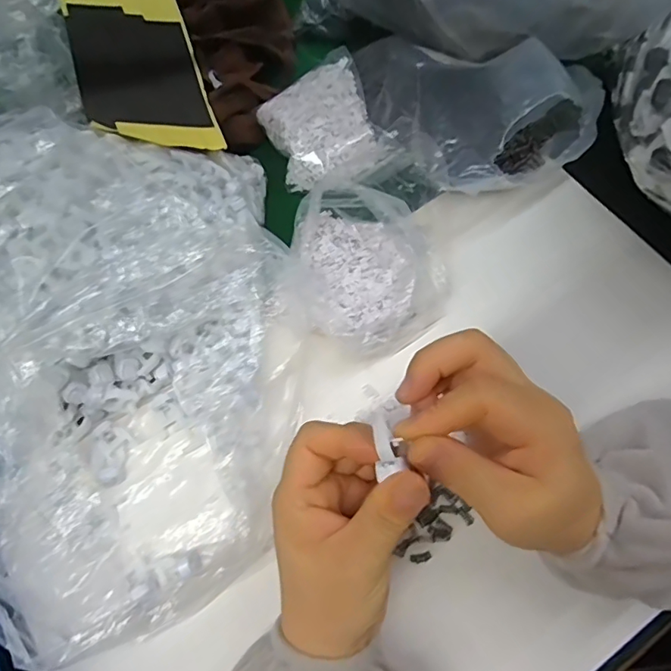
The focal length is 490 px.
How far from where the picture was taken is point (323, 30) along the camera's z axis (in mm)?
490

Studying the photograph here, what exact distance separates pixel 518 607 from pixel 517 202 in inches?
11.05

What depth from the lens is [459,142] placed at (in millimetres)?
338

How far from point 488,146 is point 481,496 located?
23.1 centimetres

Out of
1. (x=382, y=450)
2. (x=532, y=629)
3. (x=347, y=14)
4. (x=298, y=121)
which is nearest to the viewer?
(x=382, y=450)

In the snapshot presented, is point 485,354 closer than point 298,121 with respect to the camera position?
Yes

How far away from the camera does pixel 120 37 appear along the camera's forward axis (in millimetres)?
422

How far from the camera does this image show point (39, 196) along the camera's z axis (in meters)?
0.33

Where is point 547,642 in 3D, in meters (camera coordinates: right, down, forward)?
(0.129, 0.187, 0.296)

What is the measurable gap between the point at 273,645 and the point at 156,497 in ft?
0.45

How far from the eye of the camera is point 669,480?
24.0 cm

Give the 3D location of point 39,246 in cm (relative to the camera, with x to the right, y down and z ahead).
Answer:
(-20.3, -6.1, 33.3)

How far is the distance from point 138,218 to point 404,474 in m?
0.24

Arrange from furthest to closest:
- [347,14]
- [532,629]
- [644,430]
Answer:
[347,14]
[532,629]
[644,430]

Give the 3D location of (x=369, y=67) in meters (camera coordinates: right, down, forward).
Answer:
(0.029, -0.227, 0.412)

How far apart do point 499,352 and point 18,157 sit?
339 millimetres

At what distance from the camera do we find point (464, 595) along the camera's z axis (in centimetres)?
30.3

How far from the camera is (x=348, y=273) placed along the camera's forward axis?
1.212ft

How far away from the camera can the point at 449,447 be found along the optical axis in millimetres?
213

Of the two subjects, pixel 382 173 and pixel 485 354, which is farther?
pixel 382 173

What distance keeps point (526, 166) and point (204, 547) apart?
0.37 meters

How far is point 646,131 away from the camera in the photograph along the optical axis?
297mm

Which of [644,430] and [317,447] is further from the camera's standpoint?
[644,430]
